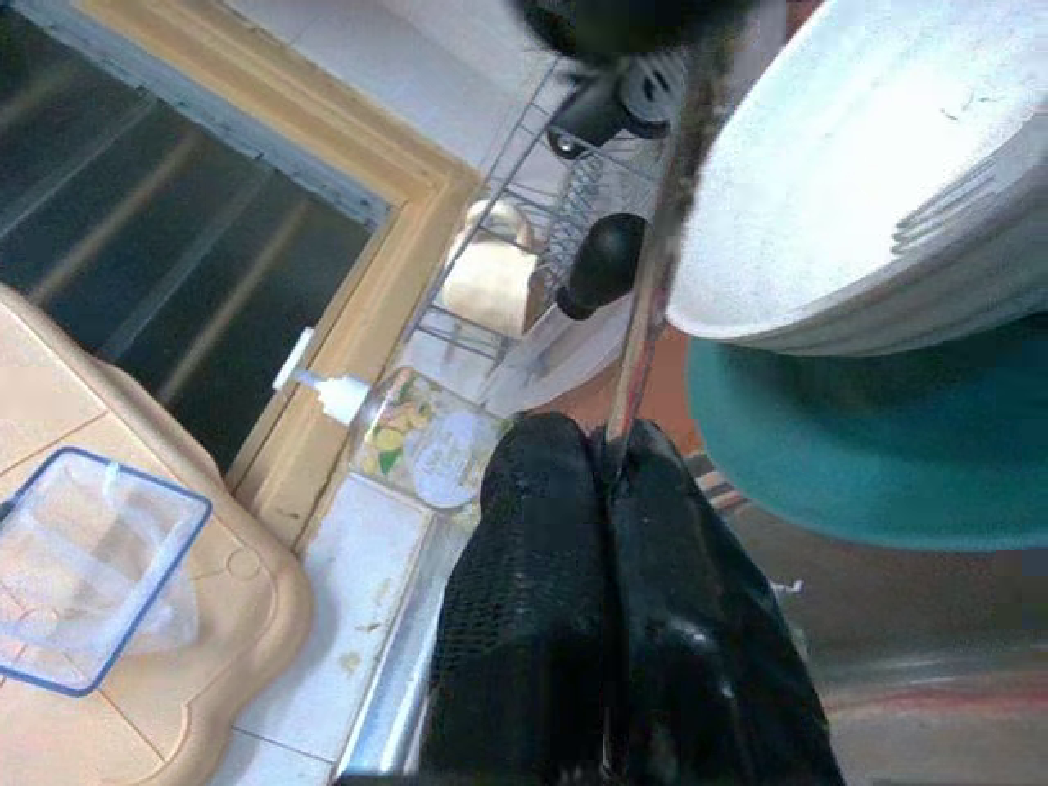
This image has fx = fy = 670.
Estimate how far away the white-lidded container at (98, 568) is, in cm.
38.1
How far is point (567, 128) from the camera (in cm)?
57.7
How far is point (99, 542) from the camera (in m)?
0.384
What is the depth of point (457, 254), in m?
0.466
